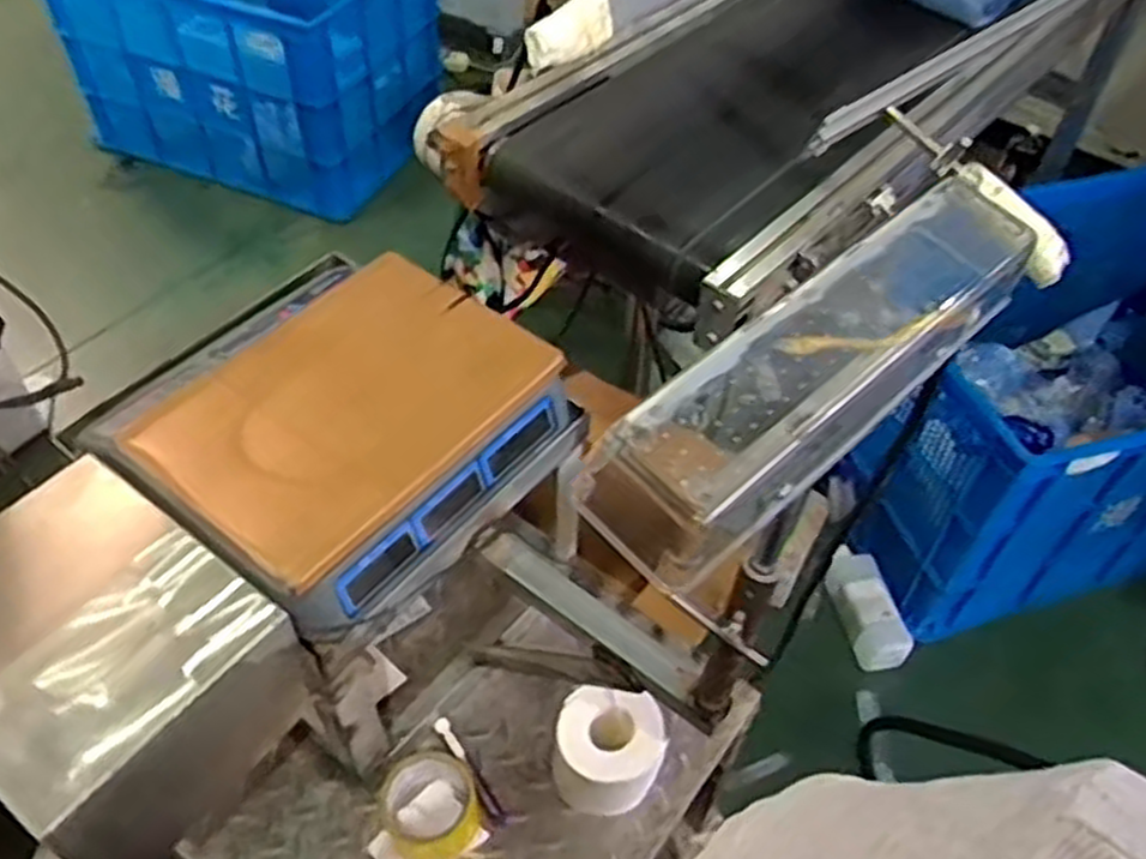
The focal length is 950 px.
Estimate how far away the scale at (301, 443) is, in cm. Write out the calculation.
Edges: (211, 550), (500, 314)
Physical span ≈ 32.1 cm
Span in the image = √((500 - 211)² + (550 - 314)²) = 373 px
Depth = focal length × physical span / span in the image = 950 × 32.1 / 373 = 81.8 cm
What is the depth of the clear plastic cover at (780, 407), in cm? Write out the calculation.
Edges: (608, 541), (1002, 207)
Physical span ≈ 25.5 cm
Span in the image = √((1002 - 608)² + (541 - 207)²) = 517 px
Depth = focal length × physical span / span in the image = 950 × 25.5 / 517 = 46.9 cm
